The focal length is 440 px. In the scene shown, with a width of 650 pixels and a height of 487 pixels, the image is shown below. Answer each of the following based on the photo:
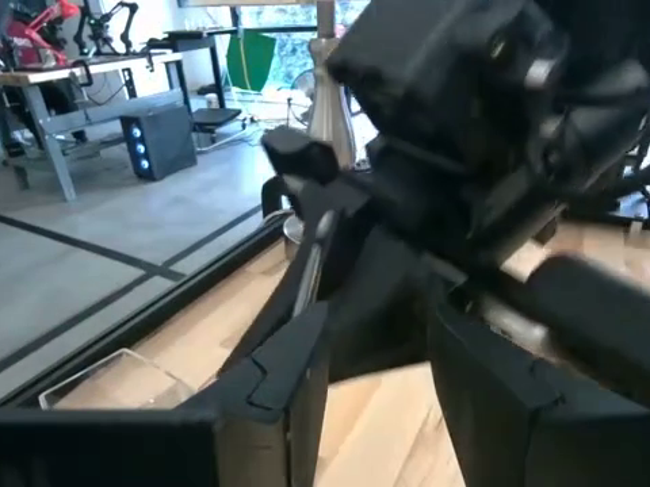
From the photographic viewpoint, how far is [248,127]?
4.283m

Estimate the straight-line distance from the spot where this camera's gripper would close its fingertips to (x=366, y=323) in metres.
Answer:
0.038

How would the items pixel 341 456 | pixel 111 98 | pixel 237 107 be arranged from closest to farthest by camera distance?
pixel 341 456
pixel 111 98
pixel 237 107

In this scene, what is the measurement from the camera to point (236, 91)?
487.6 centimetres

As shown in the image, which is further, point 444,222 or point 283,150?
point 283,150

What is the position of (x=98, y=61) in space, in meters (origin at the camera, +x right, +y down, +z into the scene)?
(-1.625, -1.307, 3.197)

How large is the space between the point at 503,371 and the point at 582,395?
12 millimetres

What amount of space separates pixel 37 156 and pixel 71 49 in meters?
0.907

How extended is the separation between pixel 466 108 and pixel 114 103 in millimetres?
3808

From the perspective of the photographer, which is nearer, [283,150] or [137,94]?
[283,150]

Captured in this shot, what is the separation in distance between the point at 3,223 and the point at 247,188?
152.8 cm

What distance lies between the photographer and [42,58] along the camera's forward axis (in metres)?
3.122

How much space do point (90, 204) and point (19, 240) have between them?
530 millimetres

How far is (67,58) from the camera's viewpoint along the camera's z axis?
3.221 metres

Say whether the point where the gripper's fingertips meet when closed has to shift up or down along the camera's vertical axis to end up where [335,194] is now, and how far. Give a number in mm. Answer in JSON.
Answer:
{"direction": "up", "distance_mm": 39}

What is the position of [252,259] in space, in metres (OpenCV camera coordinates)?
(-0.088, 0.019, 0.542)

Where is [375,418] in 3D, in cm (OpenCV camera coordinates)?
(3.8, 13.0, 32.1)

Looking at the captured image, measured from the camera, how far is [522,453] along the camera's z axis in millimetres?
62

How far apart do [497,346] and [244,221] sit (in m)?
2.583

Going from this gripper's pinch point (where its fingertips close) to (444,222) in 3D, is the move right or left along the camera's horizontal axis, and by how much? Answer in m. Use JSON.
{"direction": "right", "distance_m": 0.028}

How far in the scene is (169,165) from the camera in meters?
3.466

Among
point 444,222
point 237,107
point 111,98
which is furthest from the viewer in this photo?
point 237,107

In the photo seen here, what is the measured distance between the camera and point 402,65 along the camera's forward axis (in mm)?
121

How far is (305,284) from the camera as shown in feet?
0.483

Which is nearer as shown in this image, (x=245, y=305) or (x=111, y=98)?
(x=245, y=305)

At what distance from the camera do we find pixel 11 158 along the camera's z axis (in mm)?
3500

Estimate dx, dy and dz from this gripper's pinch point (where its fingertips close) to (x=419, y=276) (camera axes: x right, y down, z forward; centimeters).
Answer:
(1.7, -0.9, 3.6)
